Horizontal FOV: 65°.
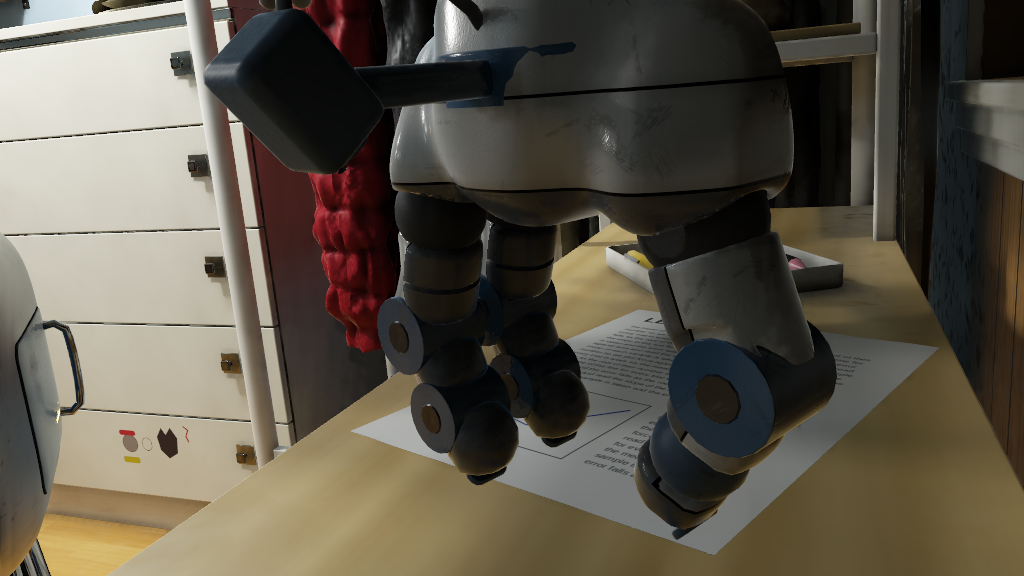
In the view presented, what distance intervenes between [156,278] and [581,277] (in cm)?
123.7

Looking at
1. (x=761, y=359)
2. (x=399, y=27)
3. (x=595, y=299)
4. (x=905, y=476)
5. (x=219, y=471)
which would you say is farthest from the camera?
(x=219, y=471)

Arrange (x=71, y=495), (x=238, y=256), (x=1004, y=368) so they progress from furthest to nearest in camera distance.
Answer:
(x=71, y=495)
(x=238, y=256)
(x=1004, y=368)

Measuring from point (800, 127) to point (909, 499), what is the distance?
0.88m

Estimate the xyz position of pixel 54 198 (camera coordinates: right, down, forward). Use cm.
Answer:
(-98.8, -19.3, 174.5)

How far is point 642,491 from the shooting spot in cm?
19.7

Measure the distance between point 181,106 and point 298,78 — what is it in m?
1.59

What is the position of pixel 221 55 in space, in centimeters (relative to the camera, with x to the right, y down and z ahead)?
(-5.0, -4.0, 14.0)

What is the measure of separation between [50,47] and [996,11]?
1.67 metres

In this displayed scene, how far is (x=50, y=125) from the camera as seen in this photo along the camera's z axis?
5.580 feet

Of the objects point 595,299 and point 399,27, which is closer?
point 595,299

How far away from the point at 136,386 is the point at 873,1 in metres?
1.61

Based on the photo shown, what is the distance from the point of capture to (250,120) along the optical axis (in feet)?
0.47

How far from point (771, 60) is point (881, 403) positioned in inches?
12.06

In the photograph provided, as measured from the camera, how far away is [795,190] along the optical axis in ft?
3.71

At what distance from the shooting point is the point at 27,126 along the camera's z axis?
1.72m

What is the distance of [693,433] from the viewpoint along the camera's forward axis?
178mm

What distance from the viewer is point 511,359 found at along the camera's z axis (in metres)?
0.25

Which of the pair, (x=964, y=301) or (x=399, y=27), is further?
(x=399, y=27)

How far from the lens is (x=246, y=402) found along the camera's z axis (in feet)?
5.56

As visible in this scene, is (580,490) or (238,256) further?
(238,256)

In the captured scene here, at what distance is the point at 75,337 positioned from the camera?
71.71 inches

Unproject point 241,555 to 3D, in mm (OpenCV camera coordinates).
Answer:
(-106, 105, 318)
